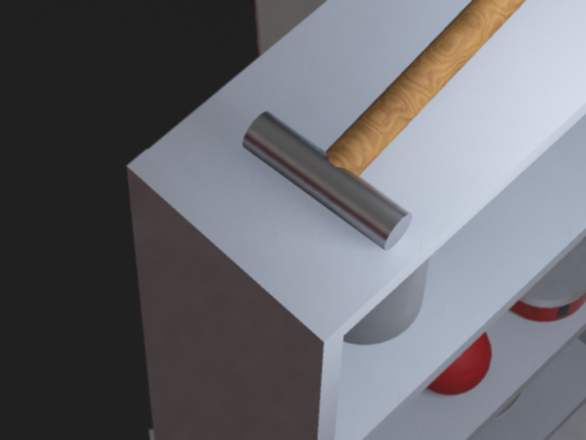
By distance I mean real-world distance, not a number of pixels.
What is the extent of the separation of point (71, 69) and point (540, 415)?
1235mm

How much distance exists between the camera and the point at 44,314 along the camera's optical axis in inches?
109.62

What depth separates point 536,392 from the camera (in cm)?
194.1

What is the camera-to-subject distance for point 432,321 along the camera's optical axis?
1484mm

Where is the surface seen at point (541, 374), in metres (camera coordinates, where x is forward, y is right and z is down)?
(1.951, 0.229, 0.142)

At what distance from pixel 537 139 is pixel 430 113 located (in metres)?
0.068

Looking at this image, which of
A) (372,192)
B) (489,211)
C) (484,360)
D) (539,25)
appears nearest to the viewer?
(372,192)

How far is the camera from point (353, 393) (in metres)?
1.456

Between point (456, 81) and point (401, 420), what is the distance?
0.442 meters

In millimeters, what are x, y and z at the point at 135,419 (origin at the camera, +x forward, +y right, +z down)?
(2714, -203, 256)

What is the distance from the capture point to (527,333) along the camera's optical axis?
5.662 ft

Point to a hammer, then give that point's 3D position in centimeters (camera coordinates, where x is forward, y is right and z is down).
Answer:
[375, 129], at (127.2, 5.0, -5.4)

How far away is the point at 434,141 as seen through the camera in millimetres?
1298

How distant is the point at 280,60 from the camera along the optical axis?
4.347 ft

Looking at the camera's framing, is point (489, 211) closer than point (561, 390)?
Yes

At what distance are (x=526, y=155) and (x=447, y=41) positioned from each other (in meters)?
0.086

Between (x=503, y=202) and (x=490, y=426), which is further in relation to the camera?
(x=490, y=426)

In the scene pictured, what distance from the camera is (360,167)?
1267mm
